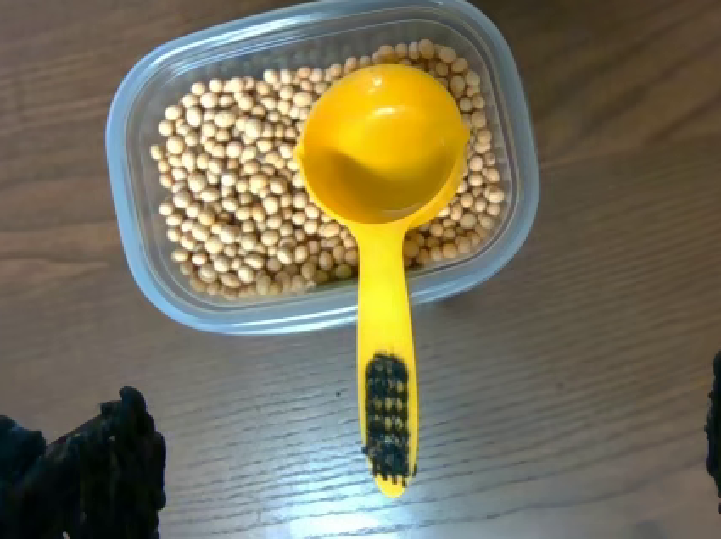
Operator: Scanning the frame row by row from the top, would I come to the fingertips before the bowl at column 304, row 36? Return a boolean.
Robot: False
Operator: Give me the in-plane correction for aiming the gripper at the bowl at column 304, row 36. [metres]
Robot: 0.04 m left and 0.05 m up
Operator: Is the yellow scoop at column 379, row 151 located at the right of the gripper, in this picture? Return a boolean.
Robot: False
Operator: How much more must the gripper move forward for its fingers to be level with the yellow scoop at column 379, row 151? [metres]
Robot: ~0.14 m
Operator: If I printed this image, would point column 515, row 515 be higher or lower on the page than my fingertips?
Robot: Lower
